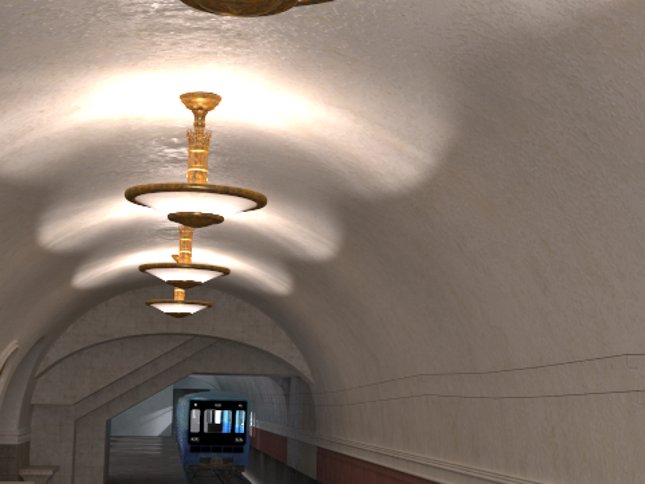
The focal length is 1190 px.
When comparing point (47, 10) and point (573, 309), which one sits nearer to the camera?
point (47, 10)

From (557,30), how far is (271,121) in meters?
3.95

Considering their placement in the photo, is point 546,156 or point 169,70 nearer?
point 546,156

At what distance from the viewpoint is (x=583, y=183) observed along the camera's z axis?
6.71 m

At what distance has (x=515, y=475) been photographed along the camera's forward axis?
10.2m

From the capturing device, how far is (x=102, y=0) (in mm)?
6463

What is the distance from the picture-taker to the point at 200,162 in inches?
337

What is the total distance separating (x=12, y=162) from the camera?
30.4ft

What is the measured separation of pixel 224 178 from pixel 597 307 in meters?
5.12

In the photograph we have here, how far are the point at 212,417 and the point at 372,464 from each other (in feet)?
74.4

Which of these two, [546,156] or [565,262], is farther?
[565,262]

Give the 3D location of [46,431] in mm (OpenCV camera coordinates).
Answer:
(-5444, 3742, 23754)

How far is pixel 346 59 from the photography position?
7263 mm

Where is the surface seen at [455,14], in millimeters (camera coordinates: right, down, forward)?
(667, -1141, 5968)

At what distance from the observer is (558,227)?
295 inches

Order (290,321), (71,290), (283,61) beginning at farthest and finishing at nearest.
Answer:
(290,321), (71,290), (283,61)

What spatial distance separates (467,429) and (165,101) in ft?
16.1

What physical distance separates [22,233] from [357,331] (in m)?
5.49

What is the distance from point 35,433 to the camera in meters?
23.7

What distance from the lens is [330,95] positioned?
26.6 ft

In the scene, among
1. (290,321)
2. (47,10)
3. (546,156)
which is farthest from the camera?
(290,321)

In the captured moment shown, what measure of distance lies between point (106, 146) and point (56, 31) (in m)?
3.24

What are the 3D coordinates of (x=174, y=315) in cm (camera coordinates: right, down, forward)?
(-220, 111, 1797)
